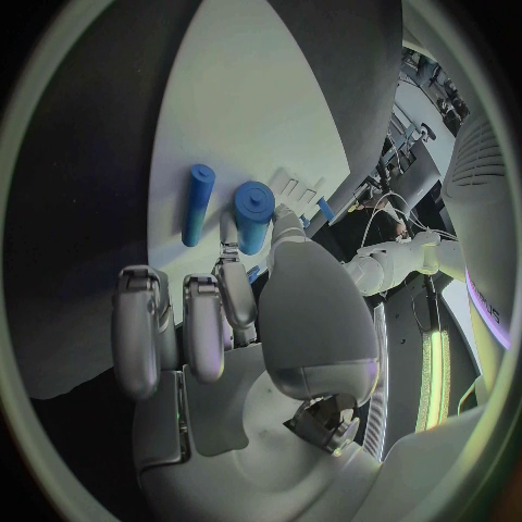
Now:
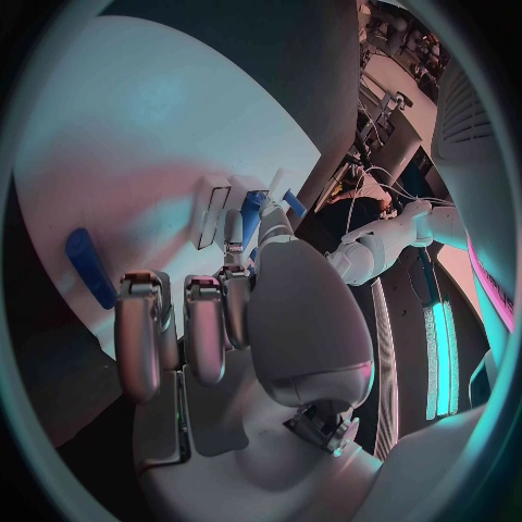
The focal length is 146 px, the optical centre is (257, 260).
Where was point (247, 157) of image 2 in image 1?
[308, 161]
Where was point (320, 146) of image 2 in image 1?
[351, 162]
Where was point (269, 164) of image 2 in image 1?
[317, 171]
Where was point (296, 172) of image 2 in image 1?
[330, 182]
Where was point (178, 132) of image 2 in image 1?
[283, 128]
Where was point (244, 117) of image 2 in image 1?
[316, 133]
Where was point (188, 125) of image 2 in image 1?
[289, 126]
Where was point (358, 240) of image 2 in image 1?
[371, 255]
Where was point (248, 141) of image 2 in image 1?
[312, 150]
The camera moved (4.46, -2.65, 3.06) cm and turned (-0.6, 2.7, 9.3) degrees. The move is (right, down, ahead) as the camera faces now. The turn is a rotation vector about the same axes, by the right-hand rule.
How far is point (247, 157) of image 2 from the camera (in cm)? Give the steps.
In image 1: (308, 161)
Lens distortion: too large to triangulate
Estimated depth ≈ 11.7 cm
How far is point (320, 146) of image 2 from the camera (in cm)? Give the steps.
In image 1: (351, 162)
Lens distortion: too large to triangulate
Estimated depth ≈ 23.5 cm
